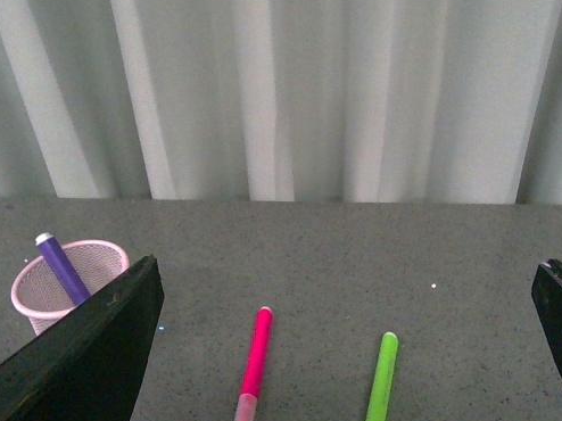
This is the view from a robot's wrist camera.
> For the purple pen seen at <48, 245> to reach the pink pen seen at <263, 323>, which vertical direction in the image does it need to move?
down
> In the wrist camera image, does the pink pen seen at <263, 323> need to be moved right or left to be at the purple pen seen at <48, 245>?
left
